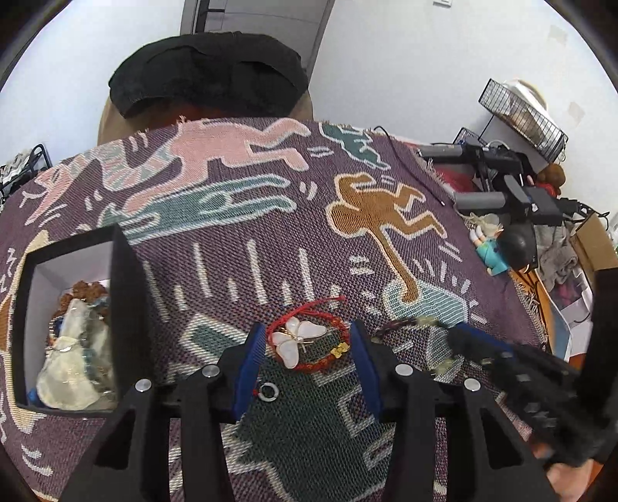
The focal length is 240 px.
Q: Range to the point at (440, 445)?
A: 132 mm
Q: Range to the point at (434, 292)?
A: 224 mm
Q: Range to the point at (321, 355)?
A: 165 mm
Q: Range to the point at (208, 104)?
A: 394 mm
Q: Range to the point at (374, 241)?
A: 243 mm
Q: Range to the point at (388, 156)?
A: 375 mm
